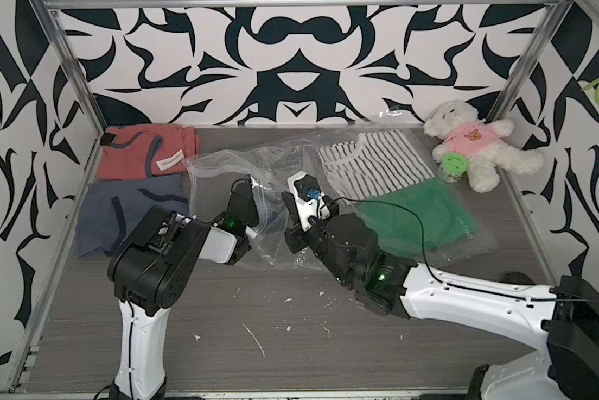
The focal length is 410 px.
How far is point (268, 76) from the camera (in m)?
1.12
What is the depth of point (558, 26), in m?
0.98
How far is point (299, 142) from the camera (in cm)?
113.2
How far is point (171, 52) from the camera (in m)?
1.07
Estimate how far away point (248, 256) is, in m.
0.82
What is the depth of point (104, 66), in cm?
109.4
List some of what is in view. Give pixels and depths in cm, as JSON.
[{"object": "red tank top", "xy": [127, 152], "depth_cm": 112.8}]
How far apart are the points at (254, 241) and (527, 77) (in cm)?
85.4
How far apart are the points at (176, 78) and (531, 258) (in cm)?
100.2
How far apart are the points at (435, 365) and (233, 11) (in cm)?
89.2
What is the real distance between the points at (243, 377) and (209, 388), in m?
0.07
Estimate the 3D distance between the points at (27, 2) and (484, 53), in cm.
111.4
